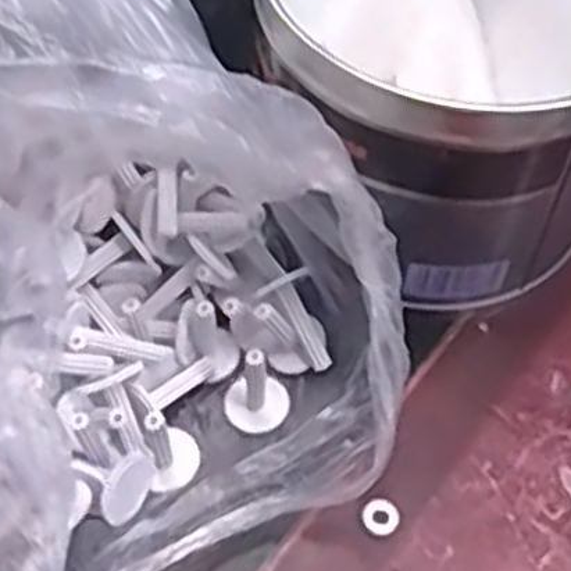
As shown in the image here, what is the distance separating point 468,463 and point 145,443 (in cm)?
10.0

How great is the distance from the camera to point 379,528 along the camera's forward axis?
308 millimetres

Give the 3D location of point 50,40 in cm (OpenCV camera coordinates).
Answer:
(-6.0, -6.3, 25.8)

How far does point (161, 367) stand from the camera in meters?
0.319

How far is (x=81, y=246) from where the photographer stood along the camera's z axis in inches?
12.49

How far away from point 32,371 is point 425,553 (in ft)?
0.413

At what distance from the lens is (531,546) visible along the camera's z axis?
1.011 ft

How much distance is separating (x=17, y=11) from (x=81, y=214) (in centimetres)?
7.5

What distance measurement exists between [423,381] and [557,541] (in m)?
0.063

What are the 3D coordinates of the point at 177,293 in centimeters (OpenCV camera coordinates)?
(-3.5, 0.2, 33.1)

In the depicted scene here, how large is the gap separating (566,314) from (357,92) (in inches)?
4.74

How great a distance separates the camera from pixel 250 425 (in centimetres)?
32.5

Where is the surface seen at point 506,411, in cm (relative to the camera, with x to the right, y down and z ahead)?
(7.1, 4.0, 33.0)

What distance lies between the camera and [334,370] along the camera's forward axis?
1.074 ft

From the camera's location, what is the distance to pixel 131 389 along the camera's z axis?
0.306 meters

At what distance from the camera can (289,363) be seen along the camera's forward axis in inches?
13.10

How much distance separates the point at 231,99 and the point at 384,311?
0.246 feet

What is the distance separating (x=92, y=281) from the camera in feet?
1.057
